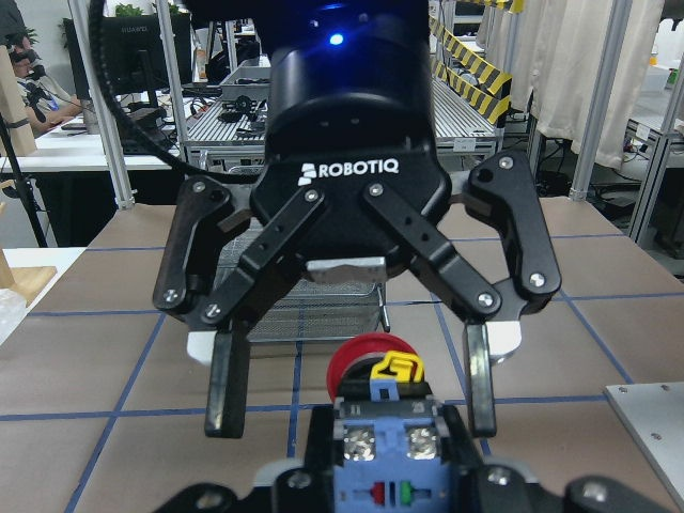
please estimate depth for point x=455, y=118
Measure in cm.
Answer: 193 centimeters
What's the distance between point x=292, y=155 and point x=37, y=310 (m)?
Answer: 0.86 meters
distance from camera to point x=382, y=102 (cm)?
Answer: 18 centimeters
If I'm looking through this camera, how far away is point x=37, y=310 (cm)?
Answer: 87 centimeters
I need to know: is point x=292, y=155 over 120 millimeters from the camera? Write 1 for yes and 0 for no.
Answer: 1
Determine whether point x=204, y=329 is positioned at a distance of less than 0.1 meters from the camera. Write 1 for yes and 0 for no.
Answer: 0
